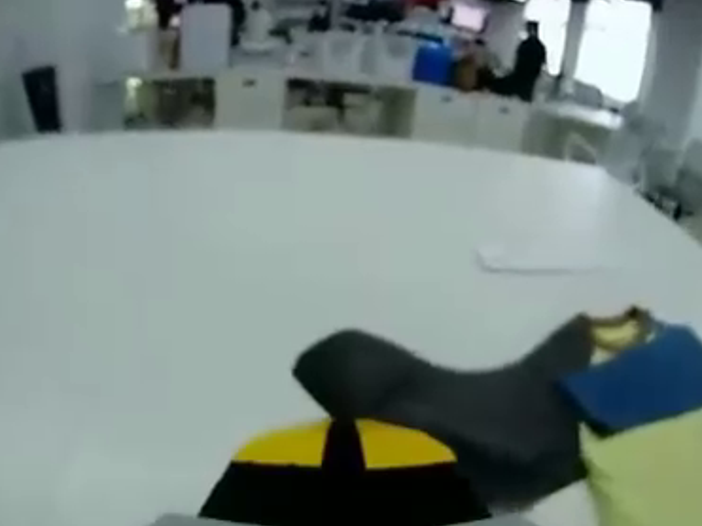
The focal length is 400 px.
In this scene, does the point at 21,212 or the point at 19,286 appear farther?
the point at 21,212

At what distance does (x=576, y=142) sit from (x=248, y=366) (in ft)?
7.86

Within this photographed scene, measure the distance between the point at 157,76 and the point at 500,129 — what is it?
2131mm

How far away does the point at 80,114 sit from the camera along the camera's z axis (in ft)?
6.60

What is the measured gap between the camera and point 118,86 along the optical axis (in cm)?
216.9

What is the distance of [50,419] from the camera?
0.26m

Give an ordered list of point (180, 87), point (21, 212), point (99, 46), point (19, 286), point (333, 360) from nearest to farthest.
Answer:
point (333, 360), point (19, 286), point (21, 212), point (99, 46), point (180, 87)

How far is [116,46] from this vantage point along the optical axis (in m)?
1.86

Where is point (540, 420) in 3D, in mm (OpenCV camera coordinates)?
(174, 145, 320)

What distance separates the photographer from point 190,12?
71.98 inches

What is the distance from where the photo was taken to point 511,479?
27.3 cm

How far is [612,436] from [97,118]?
287.7 centimetres

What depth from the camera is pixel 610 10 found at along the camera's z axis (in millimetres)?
4092

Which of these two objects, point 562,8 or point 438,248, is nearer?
point 438,248

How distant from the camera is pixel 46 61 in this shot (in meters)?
1.68

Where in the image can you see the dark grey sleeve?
(462, 403)

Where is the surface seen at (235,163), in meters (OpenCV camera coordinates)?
(-0.234, -0.202, 0.778)

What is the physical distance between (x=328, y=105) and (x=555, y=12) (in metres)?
4.23
